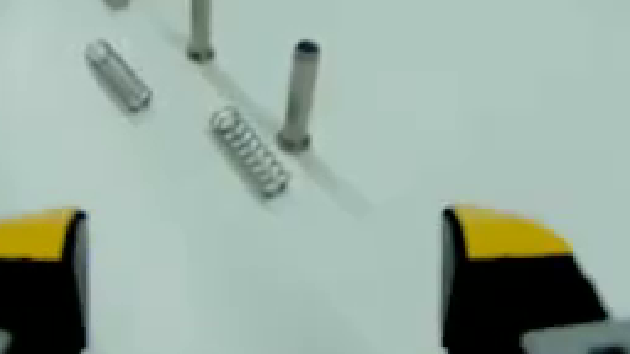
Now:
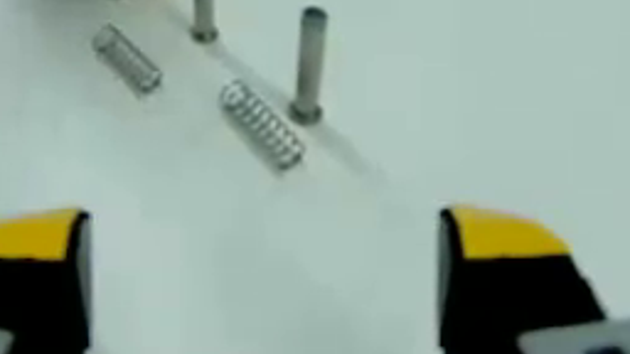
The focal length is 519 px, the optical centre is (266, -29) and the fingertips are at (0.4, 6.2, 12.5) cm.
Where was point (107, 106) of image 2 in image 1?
[97, 122]
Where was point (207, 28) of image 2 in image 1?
[204, 48]
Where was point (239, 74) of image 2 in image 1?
[231, 100]
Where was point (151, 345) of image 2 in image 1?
[142, 353]
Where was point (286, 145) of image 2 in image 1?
[271, 175]
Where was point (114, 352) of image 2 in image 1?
out of view
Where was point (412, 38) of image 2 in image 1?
[407, 67]
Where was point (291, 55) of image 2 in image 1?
[283, 85]
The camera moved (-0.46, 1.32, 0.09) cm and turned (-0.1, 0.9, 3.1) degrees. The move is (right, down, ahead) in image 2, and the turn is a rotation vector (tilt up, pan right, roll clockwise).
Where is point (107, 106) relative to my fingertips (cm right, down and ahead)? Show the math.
Same point in image 1: (97, 122)
Lens distortion: too large to triangulate
Depth by eye ~ 24.4 cm
Right of the camera ~ -7.9 cm
Down from the camera ~ 6.8 cm
Offset = (right, down, depth) - fingertips = (-7.9, 6.8, 24.4) - (0.4, 6.2, 12.5) = (-8.3, 0.6, 11.9) cm
Between the fingers? no
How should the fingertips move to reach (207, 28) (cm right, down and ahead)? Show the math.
Same point in image 1: (204, 48)
Lens distortion: small
Without the rotation = (204, 48) rotated by (0.1, -0.9, -3.1) degrees = (200, 51)
Shift in y = 51 - 28 = 23 px
Pixels from centre = 51 - (-29) = 80 px
Depth = (focal length * move down - pixels from centre * move ahead) / shift = (519 * 1.32 - 80 * 0.09) / 23 = (685.08 - 7.2) / 23 = 677.88 / 23 = 29.5 cm
Right of the camera = (x - centre x) * depth / focal length = (207 - 266) * 29.5 / 519 = -3.4 cm
Down from the camera = (y - centre y) * depth / focal length = (28 - (-29)) * 29.5 / 519 = 3.2 cm
Offset = (right, down, depth) - fingertips = (-3.4, 3.2, 29.5) - (0.4, 6.2, 12.5) = (-3.8, -3.0, 17.0) cm
Between the fingers? no
